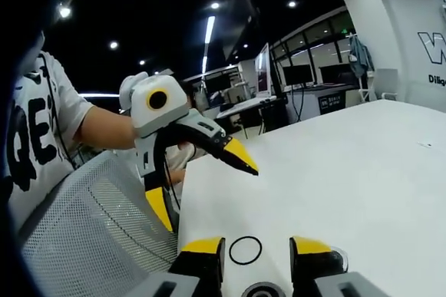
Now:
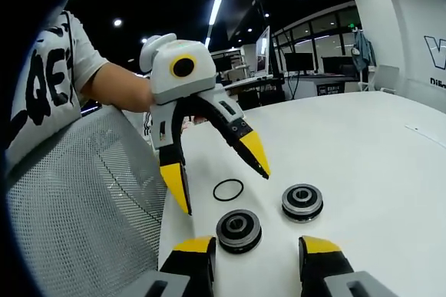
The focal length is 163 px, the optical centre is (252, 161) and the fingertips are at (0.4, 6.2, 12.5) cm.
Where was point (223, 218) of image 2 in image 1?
[247, 291]
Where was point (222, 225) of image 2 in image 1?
out of view
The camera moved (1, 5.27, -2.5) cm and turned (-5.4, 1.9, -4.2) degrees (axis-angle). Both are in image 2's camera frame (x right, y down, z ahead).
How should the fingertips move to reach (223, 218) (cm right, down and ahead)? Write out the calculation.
In image 1: (247, 291)
Lens distortion: too large to triangulate
Depth by eye ≈ 15.2 cm
Right of the camera ≈ -2.8 cm
Down from the camera ≈ 5.6 cm
Offset = (right, down, depth) - fingertips = (-2.8, 5.6, 15.2) - (0.4, 6.2, 12.5) = (-3.2, -0.6, 2.7) cm
Is that point where the fingertips would close? no
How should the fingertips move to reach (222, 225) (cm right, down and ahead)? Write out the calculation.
In image 1: out of view, so can't triangulate
Depth by eye ≈ 14.3 cm
Right of the camera ≈ -2.8 cm
Down from the camera ≈ 5.9 cm
Offset = (right, down, depth) - fingertips = (-2.8, 5.9, 14.3) - (0.4, 6.2, 12.5) = (-3.2, -0.3, 1.8) cm
Is that point where the fingertips would close? no
